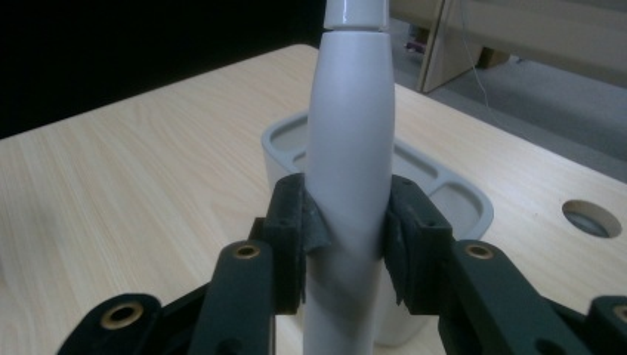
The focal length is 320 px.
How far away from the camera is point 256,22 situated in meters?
0.808

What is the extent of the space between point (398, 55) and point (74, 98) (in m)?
2.098

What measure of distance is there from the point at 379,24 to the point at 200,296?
0.076m

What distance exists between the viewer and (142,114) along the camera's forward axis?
1.488 ft

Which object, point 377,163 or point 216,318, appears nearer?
point 216,318

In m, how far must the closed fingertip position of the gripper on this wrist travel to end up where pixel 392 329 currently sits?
0.139

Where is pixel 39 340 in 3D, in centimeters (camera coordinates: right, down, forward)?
(-19.9, 11.9, 23.2)

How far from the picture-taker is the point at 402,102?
1.579ft

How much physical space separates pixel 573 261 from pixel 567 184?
112 mm

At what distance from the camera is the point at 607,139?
1.595 m

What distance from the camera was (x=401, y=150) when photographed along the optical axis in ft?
0.720

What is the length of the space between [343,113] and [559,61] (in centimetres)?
174.6

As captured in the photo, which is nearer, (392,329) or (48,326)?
(392,329)

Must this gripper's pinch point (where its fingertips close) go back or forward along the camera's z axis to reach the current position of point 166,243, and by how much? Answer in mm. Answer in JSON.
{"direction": "forward", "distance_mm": 181}

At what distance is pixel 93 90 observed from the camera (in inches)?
23.19

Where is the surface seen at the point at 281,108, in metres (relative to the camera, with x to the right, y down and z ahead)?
(-0.045, -0.099, 0.464)

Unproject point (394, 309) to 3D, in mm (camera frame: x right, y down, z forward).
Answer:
(48, 78, 189)

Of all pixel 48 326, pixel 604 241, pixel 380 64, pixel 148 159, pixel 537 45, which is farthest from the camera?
pixel 537 45

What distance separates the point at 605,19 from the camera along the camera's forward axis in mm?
1223

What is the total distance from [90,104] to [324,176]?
672mm

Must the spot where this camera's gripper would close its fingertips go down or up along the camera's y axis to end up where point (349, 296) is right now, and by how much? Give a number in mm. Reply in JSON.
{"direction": "down", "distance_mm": 29}

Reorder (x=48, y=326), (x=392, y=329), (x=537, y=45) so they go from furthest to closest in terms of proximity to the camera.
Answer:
(x=537, y=45), (x=48, y=326), (x=392, y=329)

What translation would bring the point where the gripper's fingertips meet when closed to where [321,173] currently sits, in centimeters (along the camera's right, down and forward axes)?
(-0.6, -0.7, -2.5)

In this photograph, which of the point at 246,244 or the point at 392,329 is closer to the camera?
the point at 246,244

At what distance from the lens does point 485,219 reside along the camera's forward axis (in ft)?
0.558

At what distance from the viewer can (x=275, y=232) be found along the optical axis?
72mm

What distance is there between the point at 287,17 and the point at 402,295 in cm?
92.8
